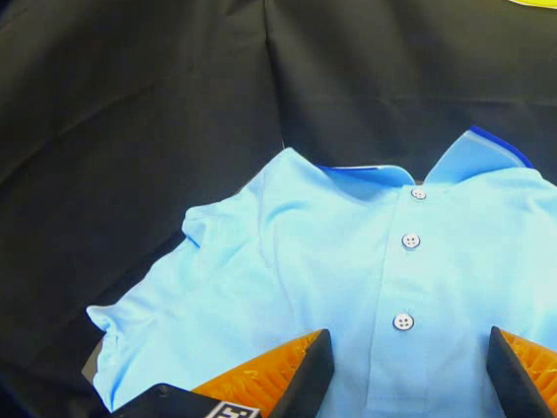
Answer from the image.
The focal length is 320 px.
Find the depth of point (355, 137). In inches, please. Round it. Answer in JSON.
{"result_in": 30}
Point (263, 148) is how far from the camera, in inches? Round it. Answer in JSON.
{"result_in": 32}
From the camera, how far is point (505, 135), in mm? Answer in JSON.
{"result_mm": 572}
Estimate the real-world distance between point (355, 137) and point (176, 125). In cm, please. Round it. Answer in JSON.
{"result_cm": 43}
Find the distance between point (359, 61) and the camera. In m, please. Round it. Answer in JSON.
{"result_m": 0.65}
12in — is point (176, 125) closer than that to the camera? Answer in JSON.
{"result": false}
